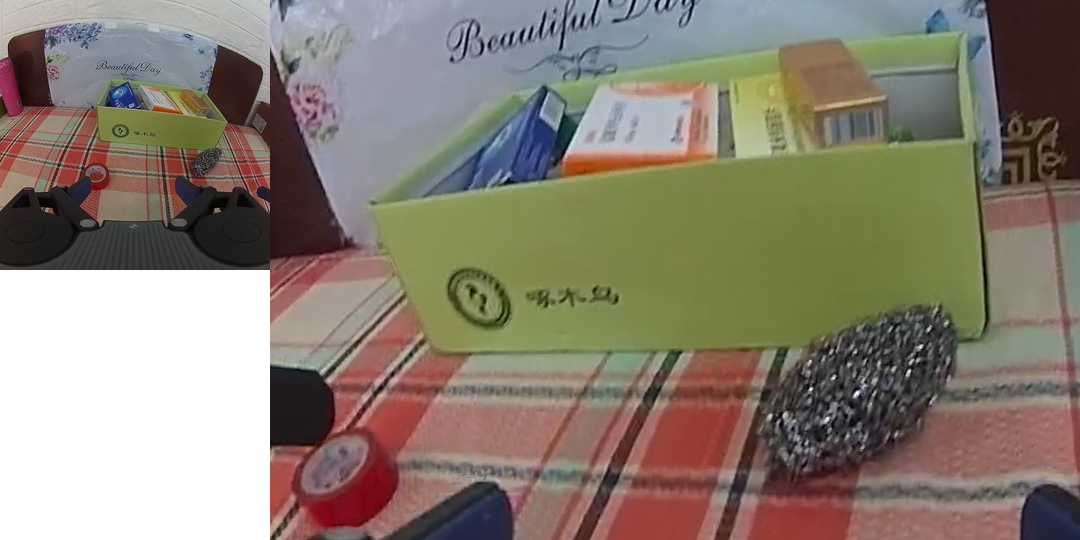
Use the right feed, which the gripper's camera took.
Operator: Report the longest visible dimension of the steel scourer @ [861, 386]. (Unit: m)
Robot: 0.074 m, roughly.
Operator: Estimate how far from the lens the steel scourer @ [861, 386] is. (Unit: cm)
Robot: Roughly 26.2 cm from the viewpoint.
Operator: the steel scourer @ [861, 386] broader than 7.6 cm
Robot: No.
